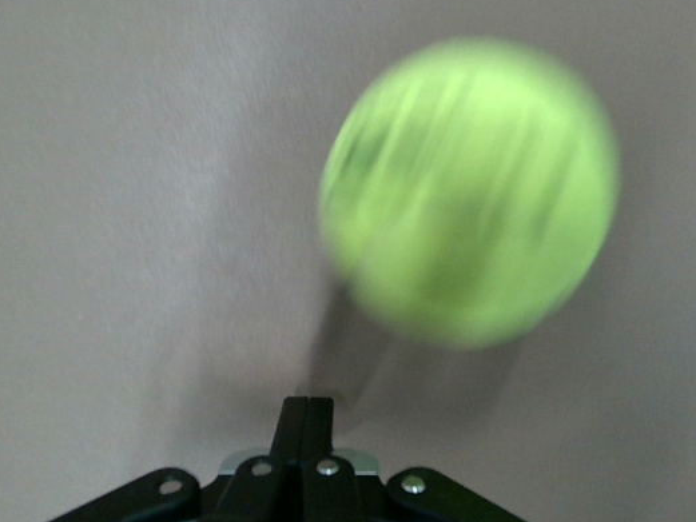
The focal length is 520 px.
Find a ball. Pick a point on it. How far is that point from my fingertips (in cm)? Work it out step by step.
Where the fingertips would meet: pixel (306, 427), depth ≈ 16.4 cm
Ball: pixel (468, 190), depth ≈ 14.7 cm
Ahead = object depth − fingertip depth = 14.7 − 16.4 = -1.7 cm
Right of the fingertips ≈ 4.7 cm
Down from the fingertips ≈ -7.4 cm
Straight-line distance = √(ahead² + right² + down²) = √((-1.7)² + 4.7² + (-7.4)²) = 8.9 cm
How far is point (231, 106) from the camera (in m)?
0.149
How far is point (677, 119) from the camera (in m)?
0.151
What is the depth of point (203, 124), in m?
0.150
